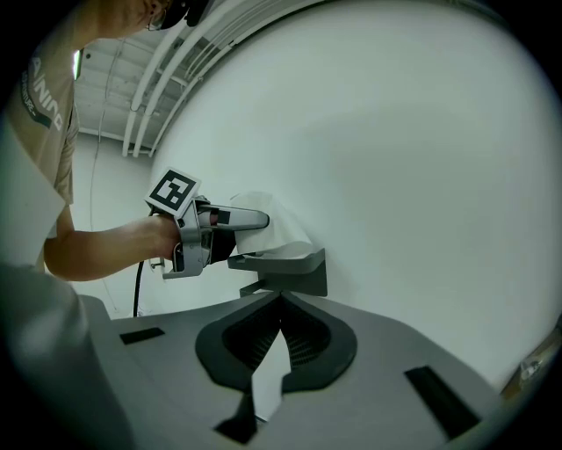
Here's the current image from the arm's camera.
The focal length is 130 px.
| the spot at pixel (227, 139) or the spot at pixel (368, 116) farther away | The spot at pixel (227, 139). |
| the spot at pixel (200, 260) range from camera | 171 mm. |
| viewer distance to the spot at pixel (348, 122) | 213 mm. |
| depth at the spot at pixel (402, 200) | 171 mm. |
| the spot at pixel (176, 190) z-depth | 152 mm. |
